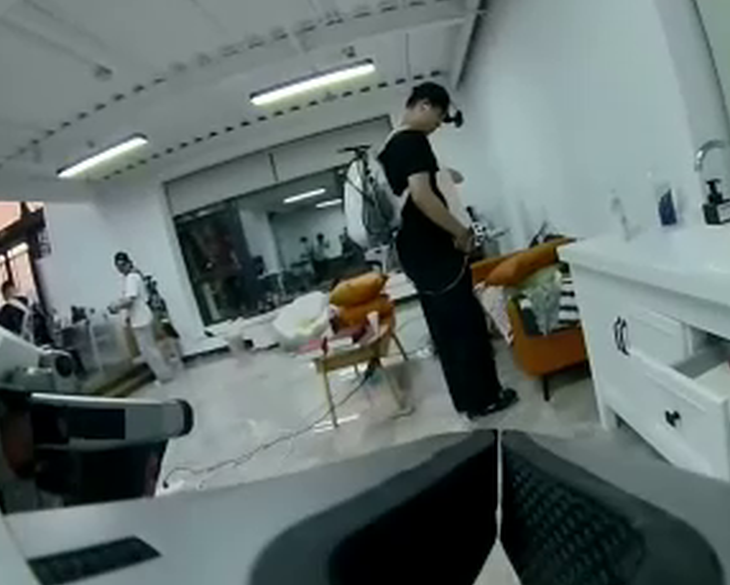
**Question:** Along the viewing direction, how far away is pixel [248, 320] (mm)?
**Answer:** Roughly 5034 millimeters.

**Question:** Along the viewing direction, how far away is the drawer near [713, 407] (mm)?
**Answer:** Roughly 417 millimeters.

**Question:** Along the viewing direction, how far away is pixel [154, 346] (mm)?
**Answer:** Roughly 4424 millimeters.

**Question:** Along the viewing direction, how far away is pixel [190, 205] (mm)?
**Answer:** Roughly 4747 millimeters.

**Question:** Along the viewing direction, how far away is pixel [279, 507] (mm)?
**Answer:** Roughly 80 millimeters.

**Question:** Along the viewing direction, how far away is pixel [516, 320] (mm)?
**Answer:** Roughly 1654 millimeters.

